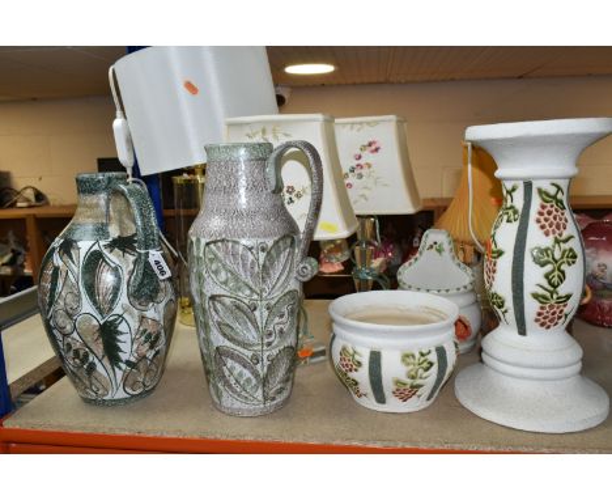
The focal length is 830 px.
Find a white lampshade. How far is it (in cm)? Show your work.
Location: (190, 98)
Edges: (128, 125), (268, 66)
Span in pixels = √((268 - 128)² + (125 - 66)²) = 152 px
Real span ≈ 20.6 cm
Distance from the camera = focal length · real span / span in pixels = 830 · 20.6 / 152 = 112.5 cm
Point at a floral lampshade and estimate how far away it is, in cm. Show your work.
Location: (298, 170)
Edges: (266, 115), (352, 233)
Span in pixels = √((352 - 266)² + (233 - 115)²) = 146 px
Real span ≈ 18.9 cm
Distance from the camera = focal length · real span / span in pixels = 830 · 18.9 / 146 = 107.4 cm
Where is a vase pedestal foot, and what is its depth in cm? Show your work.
Location: (532, 401)
Edges: (455, 389), (608, 411)
Span in pixels = √((608 - 455)² + (411 - 389)²) = 155 px
Real span ≈ 18.9 cm
Distance from the camera = focal length · real span / span in pixels = 830 · 18.9 / 155 = 101.2 cm
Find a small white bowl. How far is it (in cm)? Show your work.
Location: (394, 350)
Edges: (331, 340), (455, 359)
Span in pixels = √((455 - 331)² + (359 - 340)²) = 125 px
Real span ≈ 15.0 cm
Distance from the camera = focal length · real span / span in pixels = 830 · 15.0 / 125 = 99.6 cm
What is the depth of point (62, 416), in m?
1.041
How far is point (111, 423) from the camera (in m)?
1.022
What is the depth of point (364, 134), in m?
1.285
